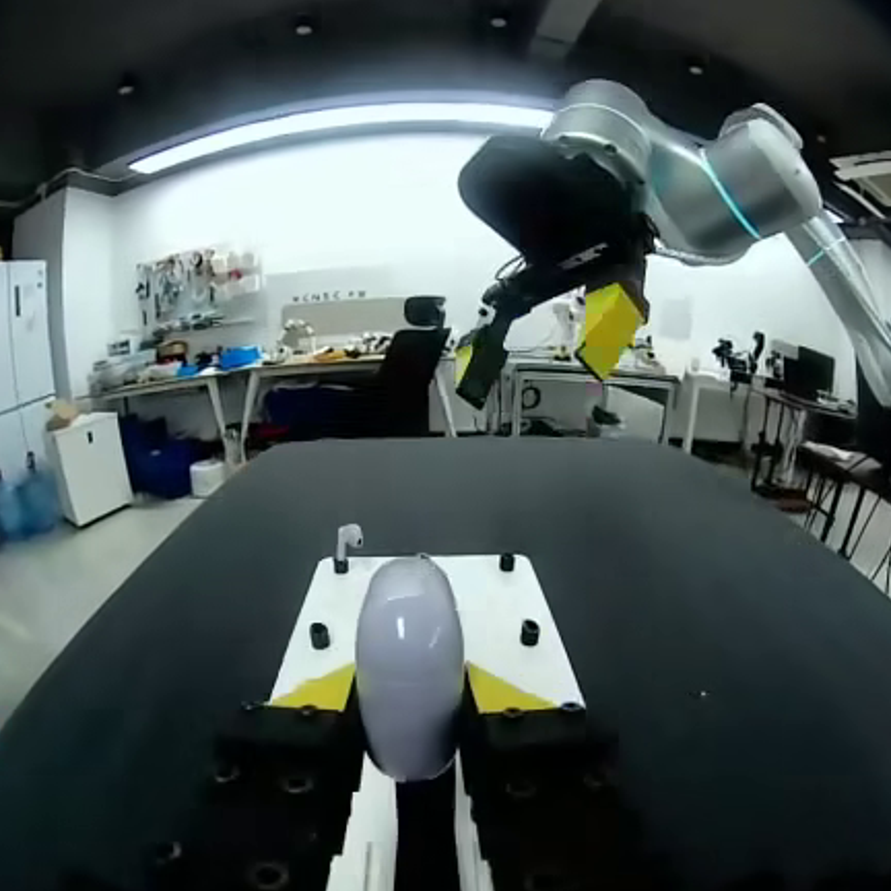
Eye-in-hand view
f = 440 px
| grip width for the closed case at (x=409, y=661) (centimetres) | 2.2 |
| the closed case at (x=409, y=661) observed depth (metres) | 0.081 |
